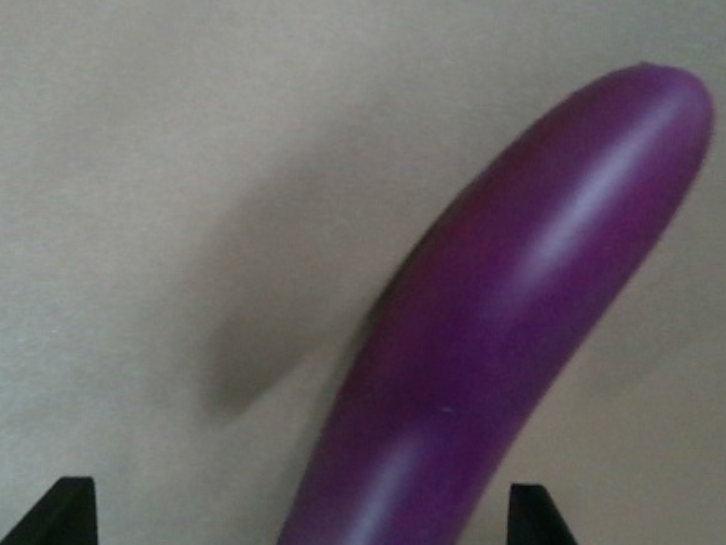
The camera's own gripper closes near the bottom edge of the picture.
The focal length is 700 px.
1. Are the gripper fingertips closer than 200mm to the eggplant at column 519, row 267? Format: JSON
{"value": true}
